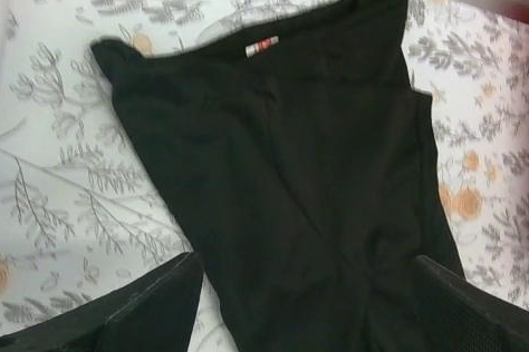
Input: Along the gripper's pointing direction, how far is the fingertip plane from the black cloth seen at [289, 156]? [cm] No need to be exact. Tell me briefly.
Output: I'd say 15 cm.
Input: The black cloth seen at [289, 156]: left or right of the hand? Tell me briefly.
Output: Left, no doubt.
